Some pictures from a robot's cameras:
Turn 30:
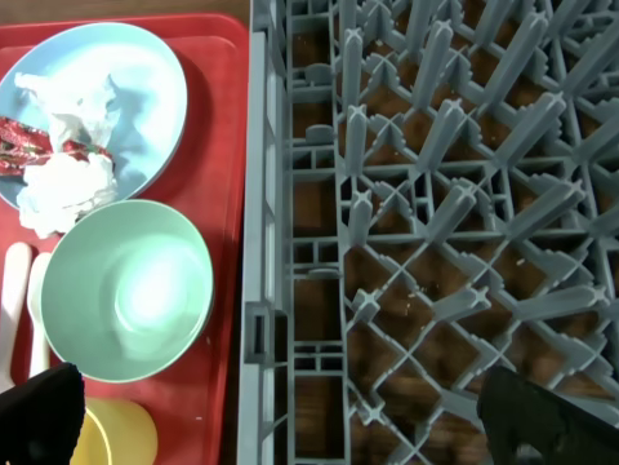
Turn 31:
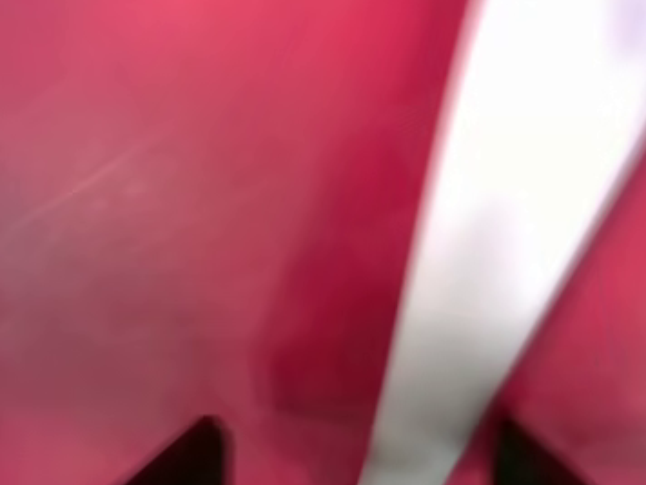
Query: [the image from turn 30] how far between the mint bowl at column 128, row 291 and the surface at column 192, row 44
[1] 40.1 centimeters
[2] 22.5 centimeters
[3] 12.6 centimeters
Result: 2
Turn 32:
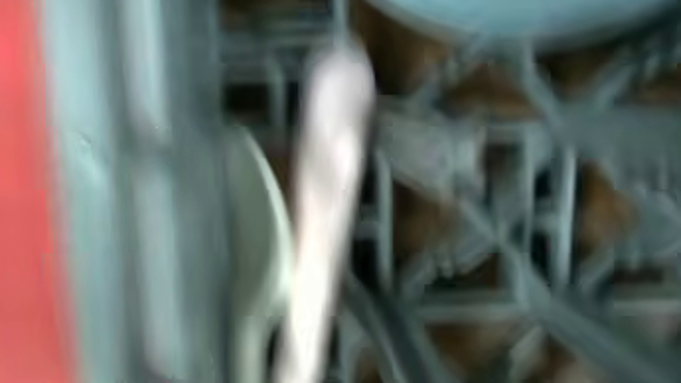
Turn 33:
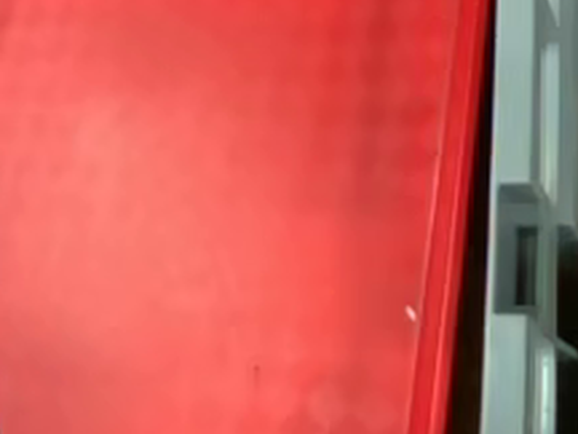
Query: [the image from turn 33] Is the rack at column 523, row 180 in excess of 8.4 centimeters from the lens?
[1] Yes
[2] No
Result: 1
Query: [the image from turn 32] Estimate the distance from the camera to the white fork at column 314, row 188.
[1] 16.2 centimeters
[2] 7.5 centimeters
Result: 1
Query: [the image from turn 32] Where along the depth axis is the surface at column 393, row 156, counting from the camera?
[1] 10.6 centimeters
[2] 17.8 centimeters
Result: 2
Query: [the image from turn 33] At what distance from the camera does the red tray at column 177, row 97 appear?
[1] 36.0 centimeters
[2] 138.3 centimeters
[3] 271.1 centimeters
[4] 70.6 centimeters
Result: 1
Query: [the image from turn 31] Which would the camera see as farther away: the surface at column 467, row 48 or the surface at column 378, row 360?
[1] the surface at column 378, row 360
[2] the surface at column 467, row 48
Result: 1
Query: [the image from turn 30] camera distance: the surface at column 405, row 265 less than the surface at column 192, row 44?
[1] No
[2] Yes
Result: 2
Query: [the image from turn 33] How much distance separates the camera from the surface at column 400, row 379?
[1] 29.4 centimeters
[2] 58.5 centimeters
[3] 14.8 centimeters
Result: 1
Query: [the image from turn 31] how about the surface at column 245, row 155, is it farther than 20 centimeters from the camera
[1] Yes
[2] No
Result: 2
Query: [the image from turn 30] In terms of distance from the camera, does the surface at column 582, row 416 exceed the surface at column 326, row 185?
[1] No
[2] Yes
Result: 1
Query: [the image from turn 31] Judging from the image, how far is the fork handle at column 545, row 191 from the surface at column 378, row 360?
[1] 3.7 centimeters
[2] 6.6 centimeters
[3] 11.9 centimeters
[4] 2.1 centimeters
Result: 1
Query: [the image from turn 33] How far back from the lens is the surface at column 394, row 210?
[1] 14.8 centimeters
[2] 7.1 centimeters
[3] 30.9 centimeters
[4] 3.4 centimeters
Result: 3
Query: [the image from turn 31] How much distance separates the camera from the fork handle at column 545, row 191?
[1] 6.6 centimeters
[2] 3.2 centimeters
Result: 1
